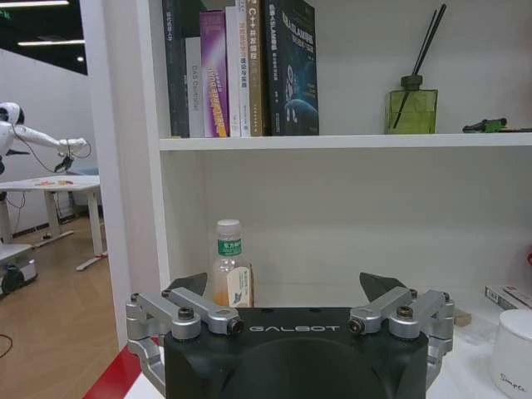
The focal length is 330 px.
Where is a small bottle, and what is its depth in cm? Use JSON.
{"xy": [416, 118], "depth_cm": 65.2}
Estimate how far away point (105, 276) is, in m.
2.46
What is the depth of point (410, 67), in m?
0.67
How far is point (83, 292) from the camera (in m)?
2.48
